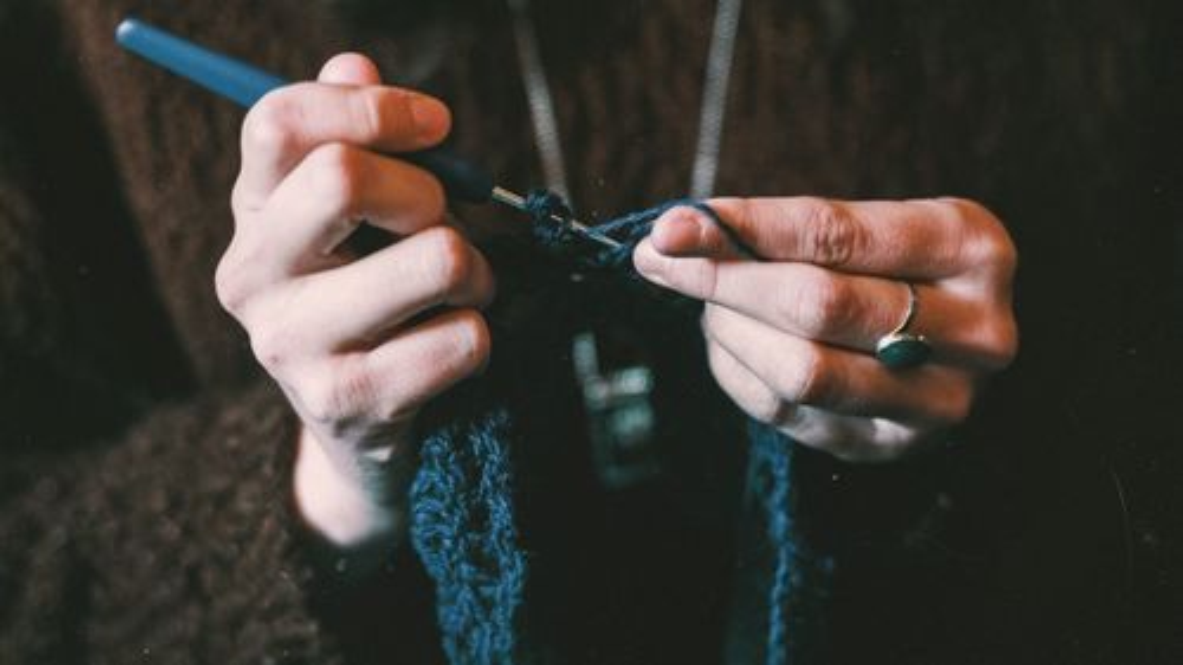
### Camera distance of the black gemstone ring? Reply in plain English.
Measured from the camera, the black gemstone ring is 336 millimetres away.

### I need the length of the black gemstone ring. Reply in plain English.
The maximum extent of the black gemstone ring is roughly 22 millimetres.

